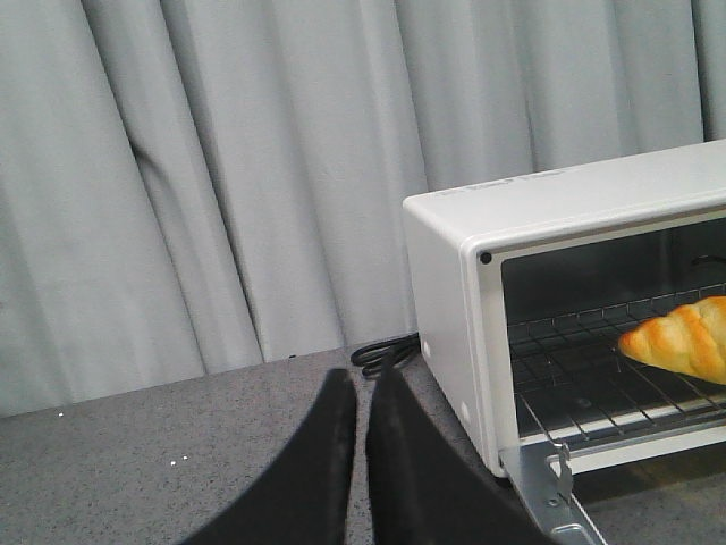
Q: Measure the oven at (448, 295) to pixel (484, 204), straight line.
a: 85 mm b: 26 mm c: 47 mm d: 14 mm
A: a
Q: Measure pixel (407, 167) to the bread at (681, 338), straight line.
a: 156 mm b: 239 mm c: 101 mm d: 367 mm
A: d
Q: Measure pixel (472, 261) to pixel (543, 340), straight line.
a: 142 mm b: 393 mm c: 236 mm d: 654 mm
A: c
Q: Measure pixel (657, 437) to pixel (703, 173), straight line.
a: 203 mm b: 811 mm c: 406 mm
A: a
